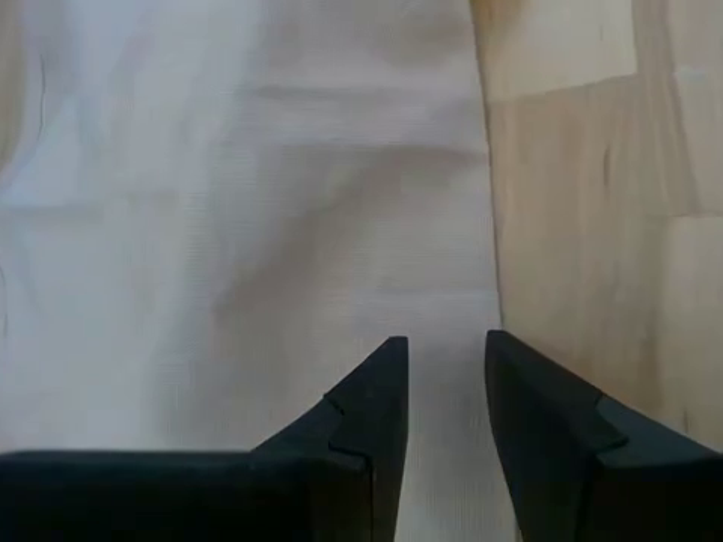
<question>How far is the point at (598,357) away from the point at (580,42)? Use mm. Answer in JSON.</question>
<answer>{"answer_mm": 77}</answer>
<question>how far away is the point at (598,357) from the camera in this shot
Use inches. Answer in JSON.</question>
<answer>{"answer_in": 4}</answer>
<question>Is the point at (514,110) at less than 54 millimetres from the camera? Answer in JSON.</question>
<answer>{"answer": false}</answer>
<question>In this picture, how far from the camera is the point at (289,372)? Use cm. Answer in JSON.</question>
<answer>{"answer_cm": 14}</answer>
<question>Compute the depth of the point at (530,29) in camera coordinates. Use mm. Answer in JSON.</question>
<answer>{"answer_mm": 123}</answer>
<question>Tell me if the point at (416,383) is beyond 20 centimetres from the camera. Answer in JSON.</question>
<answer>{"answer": false}</answer>
